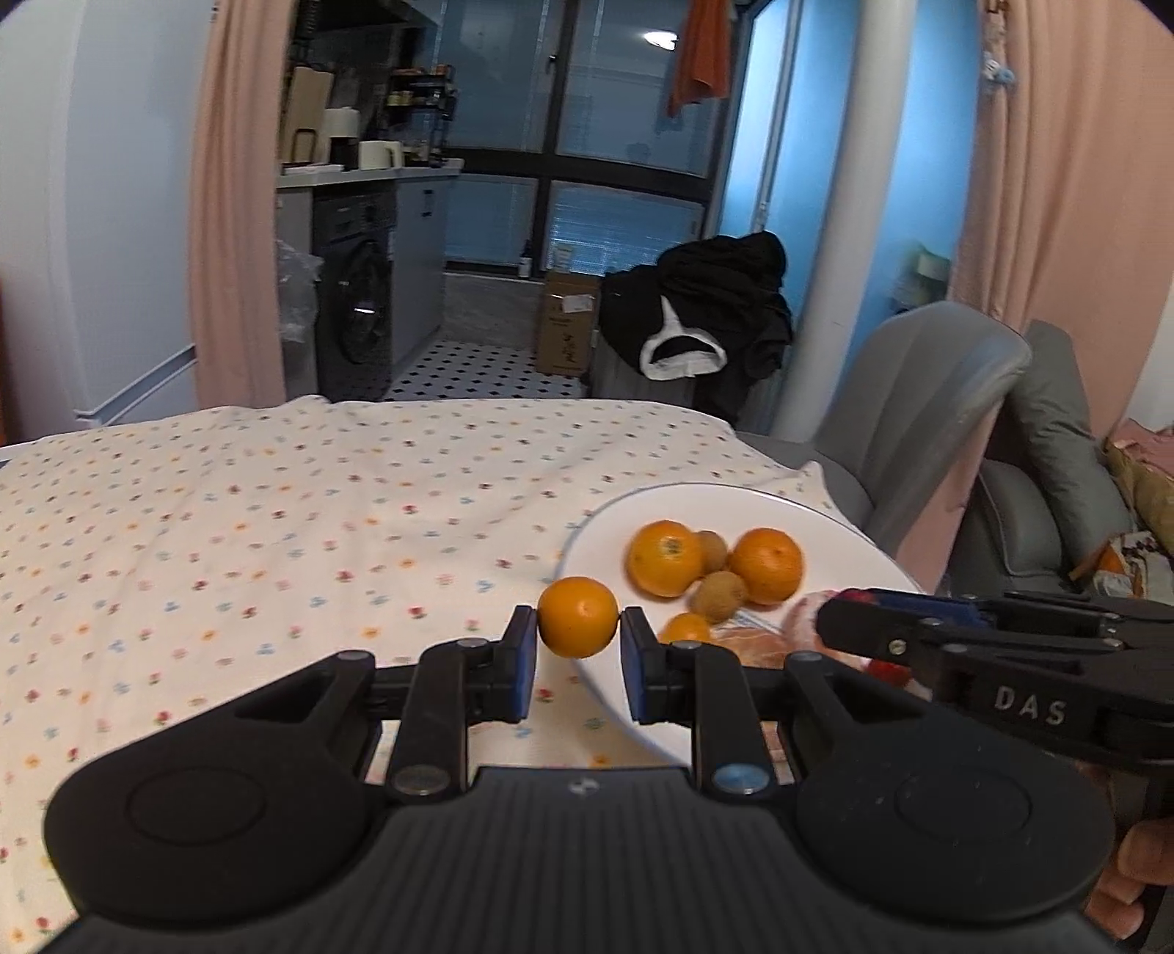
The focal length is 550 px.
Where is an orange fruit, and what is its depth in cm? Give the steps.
Pixel: (577, 607)
Edge pixels: (577, 577), (577, 657)
Size in the image = 657 − 577 = 80 px
Physical size ≈ 2.4 cm
Depth = focal length × physical size / size in the image = 550 × 2.4 / 80 = 16.5 cm
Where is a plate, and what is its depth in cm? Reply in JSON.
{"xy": [841, 558], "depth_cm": 30.4}
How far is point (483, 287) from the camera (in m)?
2.571
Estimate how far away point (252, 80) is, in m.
0.722
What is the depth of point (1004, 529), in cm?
96.3
